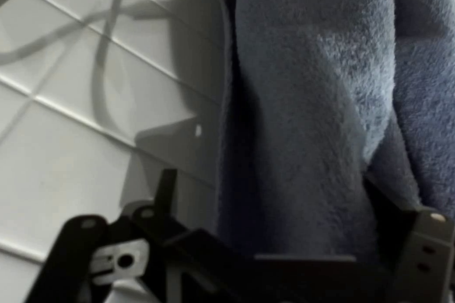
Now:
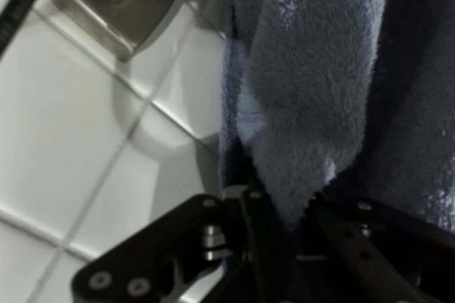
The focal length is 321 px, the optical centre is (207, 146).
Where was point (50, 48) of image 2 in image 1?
out of view
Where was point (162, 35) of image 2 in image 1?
out of view
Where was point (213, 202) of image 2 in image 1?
on the gripper
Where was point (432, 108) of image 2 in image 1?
out of view
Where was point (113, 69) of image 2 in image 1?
out of view
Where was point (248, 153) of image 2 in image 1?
moved
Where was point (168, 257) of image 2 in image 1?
on the gripper
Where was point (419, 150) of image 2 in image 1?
out of view
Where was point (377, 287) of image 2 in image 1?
on the gripper
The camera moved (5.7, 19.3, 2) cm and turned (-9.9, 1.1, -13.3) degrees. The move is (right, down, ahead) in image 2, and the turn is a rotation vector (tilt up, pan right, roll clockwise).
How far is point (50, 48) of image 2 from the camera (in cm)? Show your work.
Same point in image 1: out of view, so can't triangulate
Depth ≈ 13.5 cm
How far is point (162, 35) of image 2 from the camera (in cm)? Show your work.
Same point in image 1: out of view, so can't triangulate
Depth ≈ 17.7 cm
